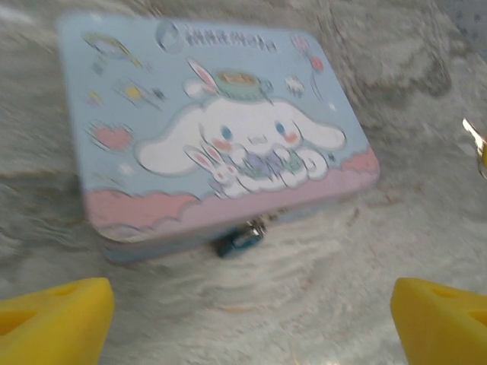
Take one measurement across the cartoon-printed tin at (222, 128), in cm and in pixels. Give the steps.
True span ≈ 14.4 cm
Opposite edges: (207, 23), (240, 247)
Span in pixels = sqrt((240 - 207)^2 + (247 - 23)^2) = 226 px
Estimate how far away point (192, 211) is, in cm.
13.7
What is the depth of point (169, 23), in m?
0.178
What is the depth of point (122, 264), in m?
0.185
